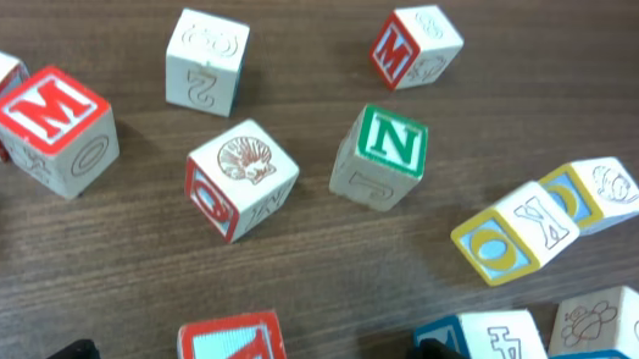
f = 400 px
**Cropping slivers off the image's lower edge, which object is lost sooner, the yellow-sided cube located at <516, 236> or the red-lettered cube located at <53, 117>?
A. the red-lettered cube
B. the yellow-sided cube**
B. the yellow-sided cube

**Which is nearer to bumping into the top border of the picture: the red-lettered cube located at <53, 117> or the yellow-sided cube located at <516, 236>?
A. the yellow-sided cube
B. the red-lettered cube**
B. the red-lettered cube

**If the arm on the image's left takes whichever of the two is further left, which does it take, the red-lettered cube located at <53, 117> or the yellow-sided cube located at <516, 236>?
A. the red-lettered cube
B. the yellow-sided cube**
A. the red-lettered cube

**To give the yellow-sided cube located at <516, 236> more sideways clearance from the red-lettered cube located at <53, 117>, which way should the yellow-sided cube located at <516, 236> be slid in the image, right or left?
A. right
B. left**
A. right

